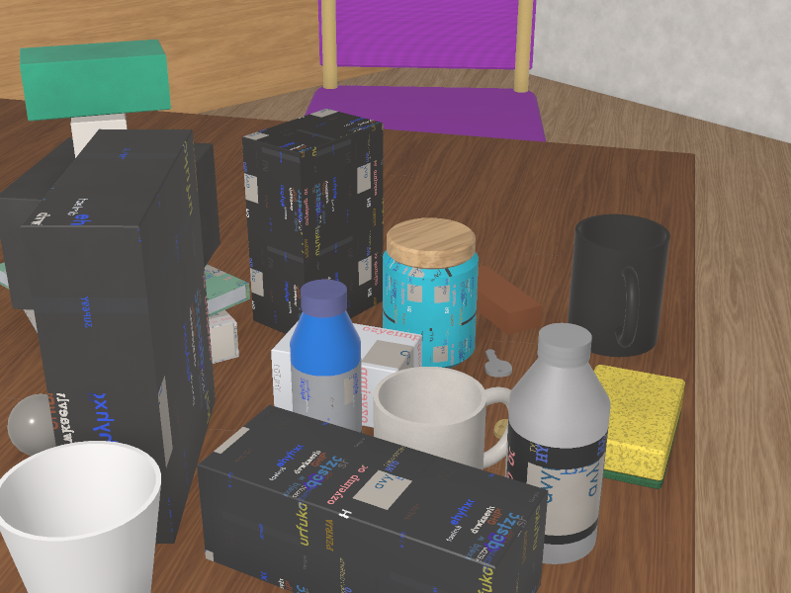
Input: Depth reading at the block at (505, 303)? Write numbers in words.
Output: Ninety-two centimetres
Input: From where this photo was taken, how far away is the box at (364, 514)? Write numbers in words.
Output: Fifty-nine centimetres
Input: camera-to-surface at (681, 57) minus camera-to-surface at (573, 167)? Write numbers in words.
Output: Two hundred twenty-two centimetres
Input: Identify the one closer to the camera: the surface at (724, 76) or the surface at (166, 461).
Output: The surface at (166, 461)
Input: If I'm looking through this camera, how far away is the bottle at (326, 358)? Write numbers in words.
Output: Seventy centimetres
Input: Are the camera and the surface at (125, 422) less than 140 centimetres apart?
Output: Yes
Input: Check whether the distance from the camera to the surface at (172, 204) is below 30 centimetres.
Output: No
Input: 100 centimetres — is the surface at (67, 264) closer than that to the camera?
Output: Yes
